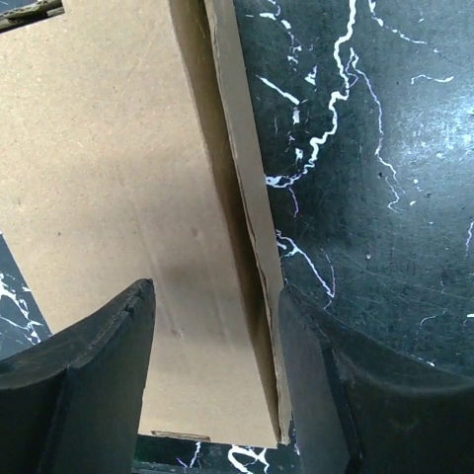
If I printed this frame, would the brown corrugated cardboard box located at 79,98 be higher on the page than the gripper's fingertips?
yep

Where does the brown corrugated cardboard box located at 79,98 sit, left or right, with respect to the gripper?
left

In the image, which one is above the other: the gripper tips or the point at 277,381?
the gripper tips

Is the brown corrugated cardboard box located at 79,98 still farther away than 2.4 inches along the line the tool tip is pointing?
nope

